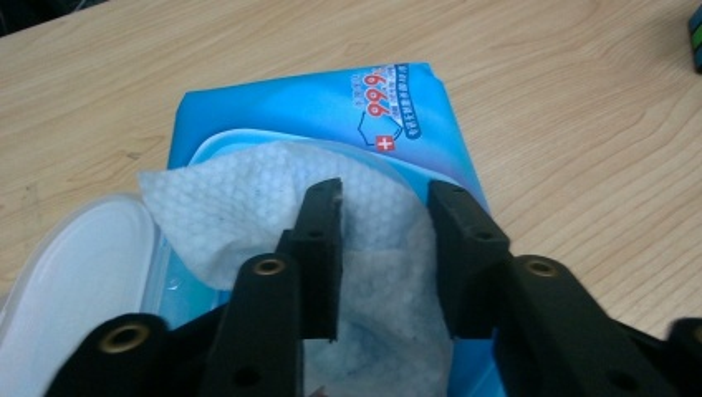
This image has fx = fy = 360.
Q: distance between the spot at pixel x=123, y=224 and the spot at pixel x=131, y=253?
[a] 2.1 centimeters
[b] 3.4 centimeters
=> [a]
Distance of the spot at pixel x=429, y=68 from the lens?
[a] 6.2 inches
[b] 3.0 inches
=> [a]
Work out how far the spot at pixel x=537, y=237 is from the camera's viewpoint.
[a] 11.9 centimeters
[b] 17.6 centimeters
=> [b]
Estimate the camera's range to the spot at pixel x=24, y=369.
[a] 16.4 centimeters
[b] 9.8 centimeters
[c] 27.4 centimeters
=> [a]
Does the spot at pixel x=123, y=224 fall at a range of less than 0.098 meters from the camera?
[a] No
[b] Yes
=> [a]
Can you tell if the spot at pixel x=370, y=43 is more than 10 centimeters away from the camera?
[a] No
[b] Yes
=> [b]
